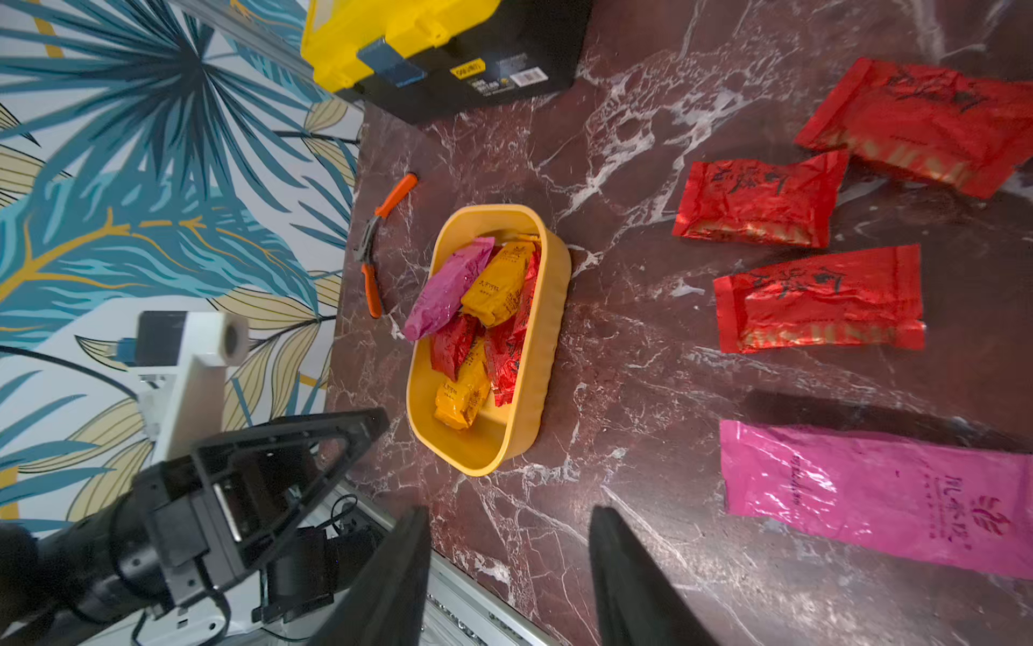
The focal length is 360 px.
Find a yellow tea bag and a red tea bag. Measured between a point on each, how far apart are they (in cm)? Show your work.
Yellow tea bag: at (460, 398), depth ≈ 39.4 cm
Red tea bag: at (844, 299), depth ≈ 21.4 cm
Difference in the image plane ≈ 26.6 cm
Depth difference = 39.4 - 21.4 = 18.0 cm
Total distance = sqrt(difference in the image plane^2 + depth difference^2) = sqrt(26.6^2 + 18.0^2) = 32.1 cm
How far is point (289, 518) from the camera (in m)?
0.187
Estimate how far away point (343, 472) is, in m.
0.202
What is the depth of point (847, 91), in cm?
23.4
